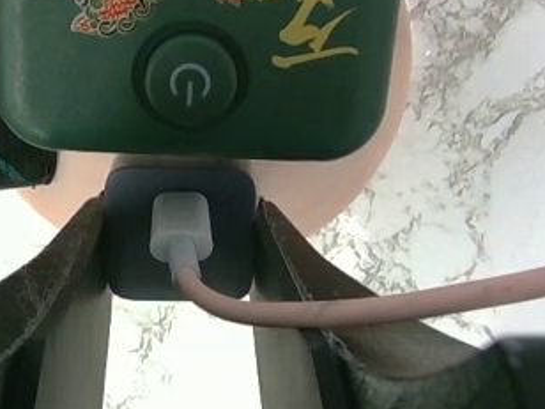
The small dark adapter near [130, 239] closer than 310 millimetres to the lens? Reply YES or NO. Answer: YES
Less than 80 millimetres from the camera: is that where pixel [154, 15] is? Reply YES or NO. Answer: NO
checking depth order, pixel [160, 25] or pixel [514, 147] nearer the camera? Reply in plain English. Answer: That would be pixel [160, 25].
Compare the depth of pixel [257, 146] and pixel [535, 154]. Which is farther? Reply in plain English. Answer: My answer is pixel [535, 154].
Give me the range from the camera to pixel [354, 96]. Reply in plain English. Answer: It's 116 millimetres away.
